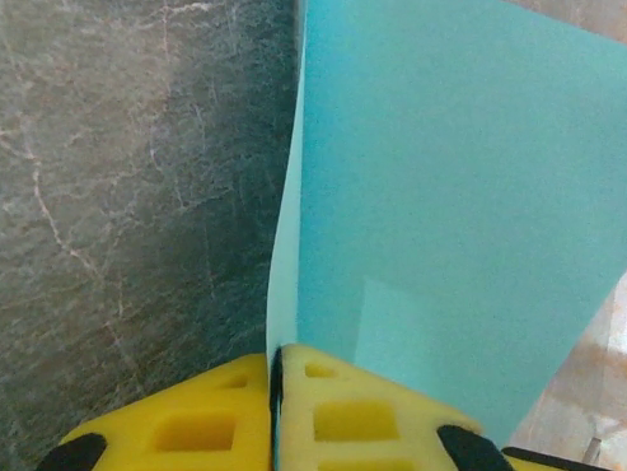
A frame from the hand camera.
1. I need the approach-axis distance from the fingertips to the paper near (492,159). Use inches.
about 1.5 in
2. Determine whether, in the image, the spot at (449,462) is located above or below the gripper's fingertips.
below
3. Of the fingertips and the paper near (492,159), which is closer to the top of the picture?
the paper near (492,159)
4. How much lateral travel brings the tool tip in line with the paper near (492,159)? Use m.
right by 0.048 m
